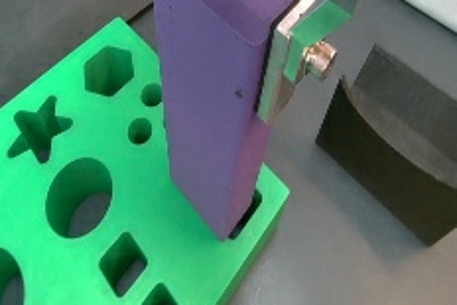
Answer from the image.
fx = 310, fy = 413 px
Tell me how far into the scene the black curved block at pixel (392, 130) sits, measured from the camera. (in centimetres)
Close to 31.8 centimetres.
